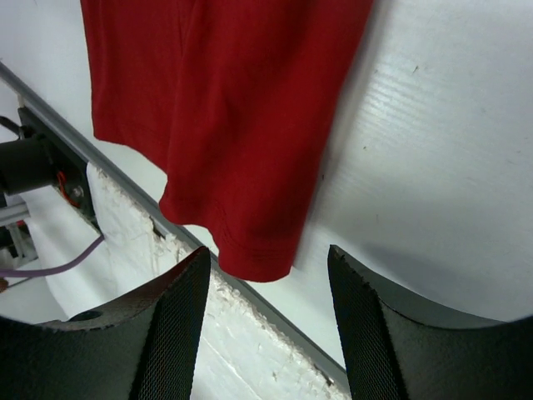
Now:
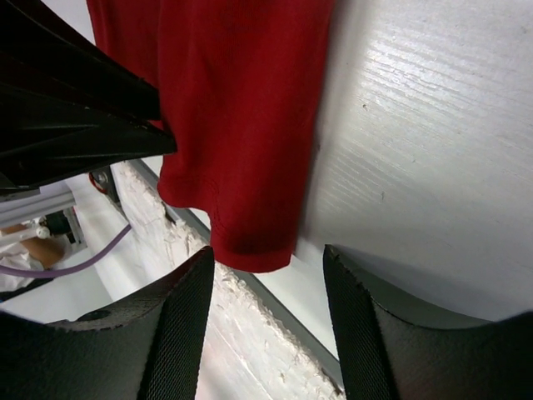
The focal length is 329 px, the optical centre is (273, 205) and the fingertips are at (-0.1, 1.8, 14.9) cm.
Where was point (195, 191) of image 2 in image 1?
[199, 210]
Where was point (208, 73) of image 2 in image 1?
[230, 112]
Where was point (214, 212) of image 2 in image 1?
[219, 229]
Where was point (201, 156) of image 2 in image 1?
[213, 180]
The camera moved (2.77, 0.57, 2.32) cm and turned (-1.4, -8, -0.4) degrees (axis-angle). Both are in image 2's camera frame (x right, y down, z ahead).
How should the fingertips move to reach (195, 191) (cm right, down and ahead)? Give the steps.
Match in image 1: (199, 210)
Lens distortion: small
Without the rotation = (199, 210) rotated by (1.4, 8, 0.4) degrees = (246, 202)
Parallax in x = 246 - 195 = 51 px
Pixels from centre = 246 - 273 = -27 px
Depth = (focal length × move right - pixels from centre × move ahead) / parallax = (329 × 2.77 - (-27) × 2.32) / 51 = (911.33 - (-62.64)) / 51 = 973.97 / 51 = 19.1 cm
Right of the camera = (x - centre x) × depth / focal length = (195 - 273) × 19.1 / 329 = -4.5 cm
Down from the camera = (y - centre y) × depth / focal length = (191 - 205) × 19.1 / 329 = -0.8 cm
Offset = (right, down, depth) - fingertips = (-4.5, -0.8, 19.1) - (-0.1, 1.8, 14.9) = (-4.4, -2.6, 4.2) cm
Between the fingers? no
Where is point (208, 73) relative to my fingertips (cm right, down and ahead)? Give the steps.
Match in image 1: (230, 112)
Lens distortion: small
Without the rotation = (230, 112) rotated by (1.4, 8, 0.4) degrees = (277, 104)
Parallax in x = 277 - 208 = 69 px
Pixels from centre = 277 - 273 = 4 px
Depth = (focal length × move right - pixels from centre × move ahead) / parallax = (329 × 2.77 - 4 × 2.32) / 69 = (911.33 - 9.28) / 69 = 902.05 / 69 = 13.1 cm
Right of the camera = (x - centre x) × depth / focal length = (208 - 273) × 13.1 / 329 = -2.6 cm
Down from the camera = (y - centre y) × depth / focal length = (73 - 205) × 13.1 / 329 = -5.3 cm
Offset = (right, down, depth) - fingertips = (-2.6, -5.3, 13.1) - (-0.1, 1.8, 14.9) = (-2.5, -7.1, -1.8) cm
Between the fingers? no
